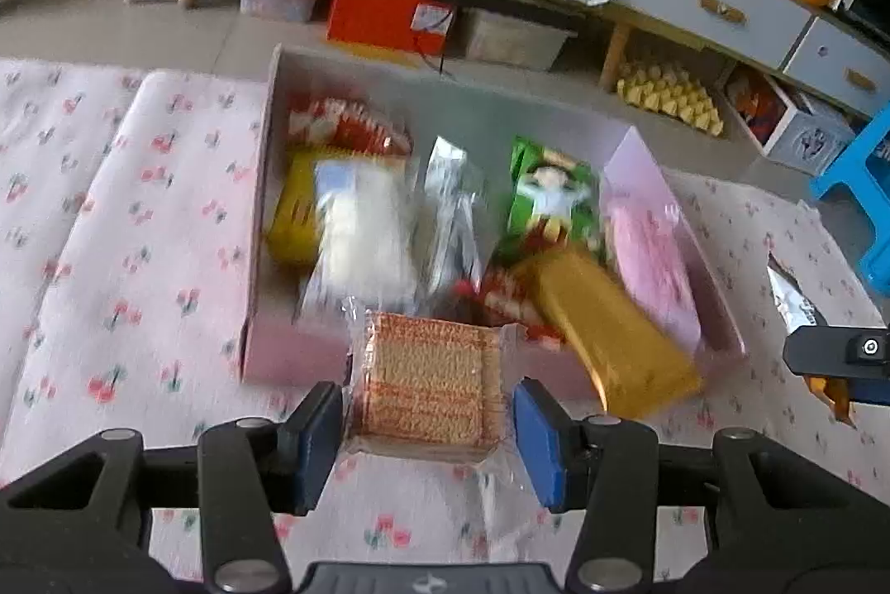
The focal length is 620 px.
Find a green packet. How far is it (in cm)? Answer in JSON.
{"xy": [554, 207], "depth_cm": 31.3}
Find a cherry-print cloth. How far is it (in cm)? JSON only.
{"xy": [11, 266], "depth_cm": 24.3}
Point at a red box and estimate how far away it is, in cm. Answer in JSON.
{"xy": [383, 16], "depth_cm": 106.2}
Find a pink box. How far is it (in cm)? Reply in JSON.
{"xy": [475, 117], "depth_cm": 38.9}
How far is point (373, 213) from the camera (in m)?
0.260
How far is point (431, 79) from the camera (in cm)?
37.0
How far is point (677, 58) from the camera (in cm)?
142.8
